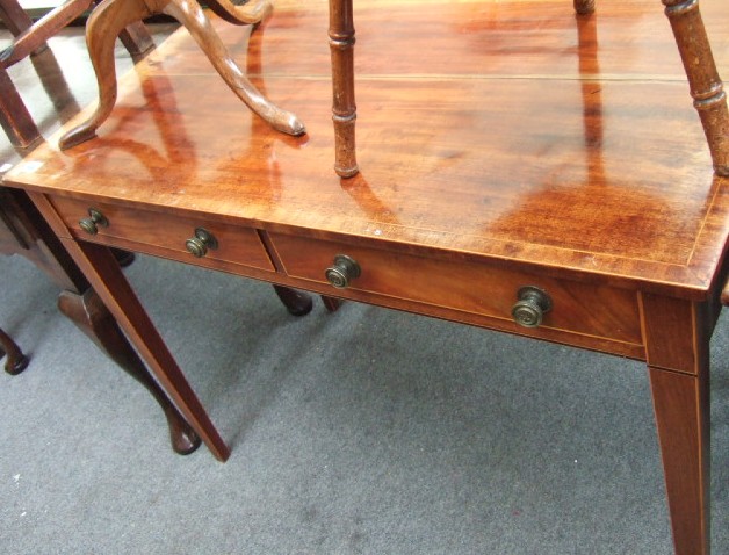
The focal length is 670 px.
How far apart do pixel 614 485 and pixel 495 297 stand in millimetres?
642

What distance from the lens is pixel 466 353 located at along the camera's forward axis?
1.42 meters

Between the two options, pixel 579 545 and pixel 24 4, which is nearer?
pixel 579 545

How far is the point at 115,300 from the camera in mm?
1090

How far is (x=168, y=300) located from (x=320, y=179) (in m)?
1.17

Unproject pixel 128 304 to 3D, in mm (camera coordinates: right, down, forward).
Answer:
(-391, 45, 1118)

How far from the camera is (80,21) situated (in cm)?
148

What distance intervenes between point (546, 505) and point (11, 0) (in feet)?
4.30

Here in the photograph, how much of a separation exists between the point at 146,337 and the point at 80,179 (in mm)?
346

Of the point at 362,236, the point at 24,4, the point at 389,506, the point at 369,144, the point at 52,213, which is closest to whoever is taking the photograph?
the point at 362,236

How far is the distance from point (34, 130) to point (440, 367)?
0.87 meters

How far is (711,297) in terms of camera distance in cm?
55

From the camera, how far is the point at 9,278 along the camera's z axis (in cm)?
202

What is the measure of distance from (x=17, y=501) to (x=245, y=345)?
56cm

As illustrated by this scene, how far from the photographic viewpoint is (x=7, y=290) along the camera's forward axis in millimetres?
1980

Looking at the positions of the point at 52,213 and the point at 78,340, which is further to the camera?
the point at 78,340

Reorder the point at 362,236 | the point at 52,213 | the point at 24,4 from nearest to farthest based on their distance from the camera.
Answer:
the point at 362,236, the point at 52,213, the point at 24,4

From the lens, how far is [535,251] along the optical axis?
58cm

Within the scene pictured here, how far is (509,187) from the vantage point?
2.16 feet

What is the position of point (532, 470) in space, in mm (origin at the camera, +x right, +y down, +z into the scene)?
(294, 339, 1184)

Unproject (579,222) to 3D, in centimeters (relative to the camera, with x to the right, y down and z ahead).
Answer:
(19, -5, 59)

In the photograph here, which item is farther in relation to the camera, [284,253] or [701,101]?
[284,253]

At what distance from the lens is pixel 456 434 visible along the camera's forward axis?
4.19ft
